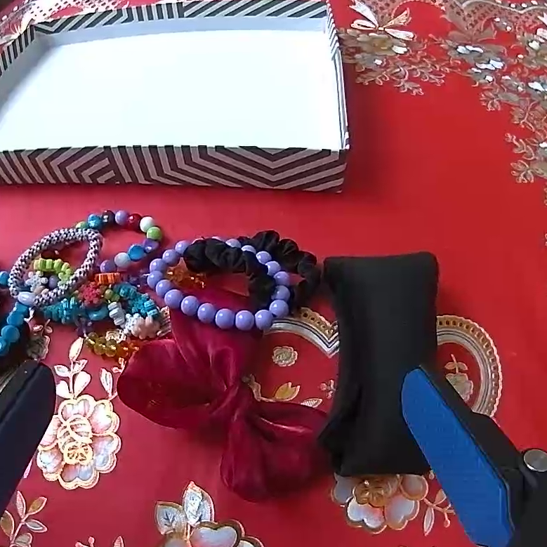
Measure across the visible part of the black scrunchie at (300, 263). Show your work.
Real span ≈ 4.5 cm
Opposite edges: (264, 231), (313, 296)
Span in the image = √((313 - 264)² + (296 - 231)²) = 81 px
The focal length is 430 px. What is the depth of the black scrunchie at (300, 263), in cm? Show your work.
Distance from the camera = focal length × real span / span in the image = 430 × 4.5 / 81 = 23.9 cm
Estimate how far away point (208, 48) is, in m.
0.385
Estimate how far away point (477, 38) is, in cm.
37.6
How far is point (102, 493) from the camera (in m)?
0.178
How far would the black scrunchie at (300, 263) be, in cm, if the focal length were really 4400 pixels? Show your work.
Distance from the camera = focal length × real span / span in the image = 4400 × 4.5 / 81 = 244.4 cm
